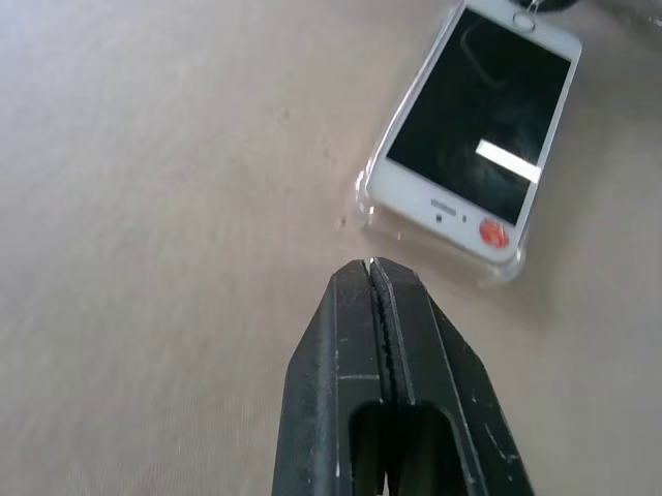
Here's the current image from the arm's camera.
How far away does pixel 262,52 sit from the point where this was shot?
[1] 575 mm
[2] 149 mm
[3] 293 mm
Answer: 2
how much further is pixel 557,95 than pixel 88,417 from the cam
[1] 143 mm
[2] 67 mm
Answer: 2
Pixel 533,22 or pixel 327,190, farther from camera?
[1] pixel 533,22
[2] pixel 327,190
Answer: 1
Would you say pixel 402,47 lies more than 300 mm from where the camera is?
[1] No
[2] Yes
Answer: 1
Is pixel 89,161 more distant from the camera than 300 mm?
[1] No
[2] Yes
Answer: 1
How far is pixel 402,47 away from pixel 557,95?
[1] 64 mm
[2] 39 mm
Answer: 1
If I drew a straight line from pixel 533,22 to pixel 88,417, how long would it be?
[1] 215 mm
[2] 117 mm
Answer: 1
